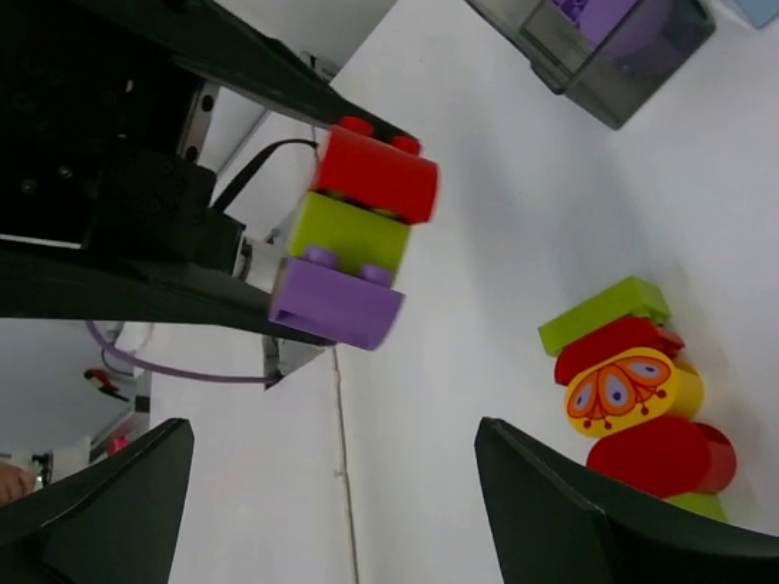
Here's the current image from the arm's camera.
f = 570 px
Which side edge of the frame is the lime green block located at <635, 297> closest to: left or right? Right.
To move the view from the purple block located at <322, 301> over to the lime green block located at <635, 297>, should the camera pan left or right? Right.
